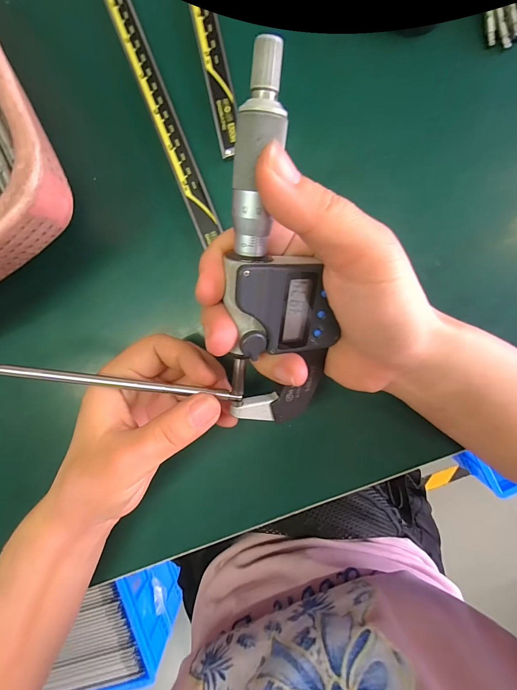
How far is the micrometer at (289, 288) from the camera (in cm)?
13.7
